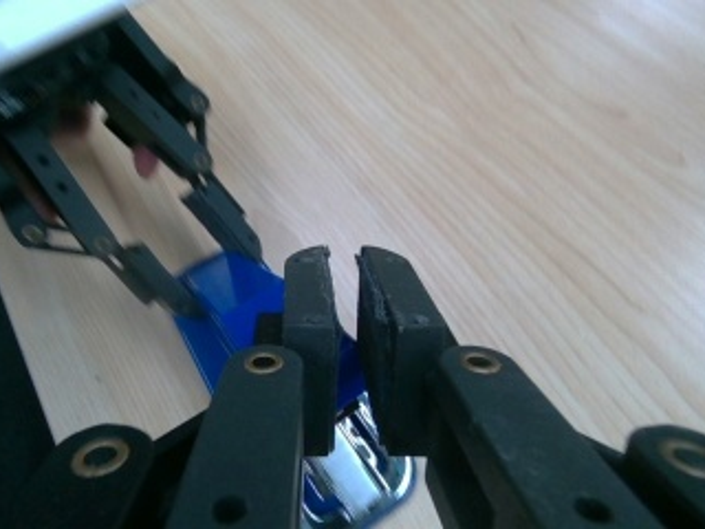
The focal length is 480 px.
Looking through the camera, the spot at (536, 241) is about ten inches away.
The camera sees the spot at (69, 351) at a depth of eight inches.
Along the camera's viewing axis, the spot at (681, 327) is nine inches out.
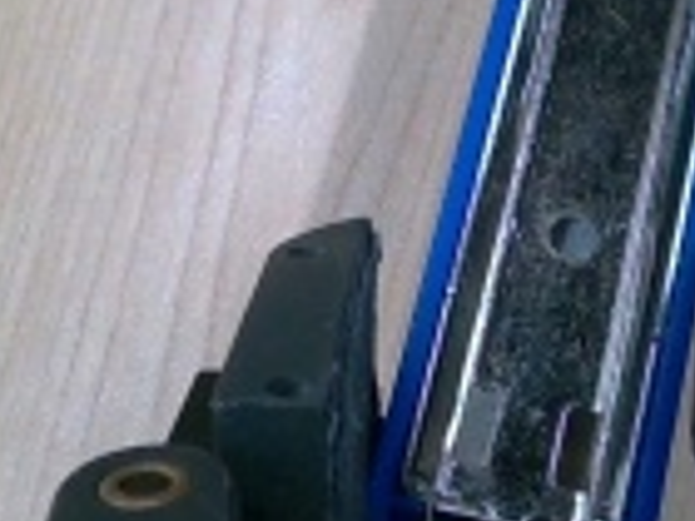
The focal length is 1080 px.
Looking through the camera, the spot at (151, 225) is about five inches away.
The camera sees the spot at (305, 493) at a depth of three inches.
Along the camera's viewing axis, the spot at (553, 76) is four inches out.
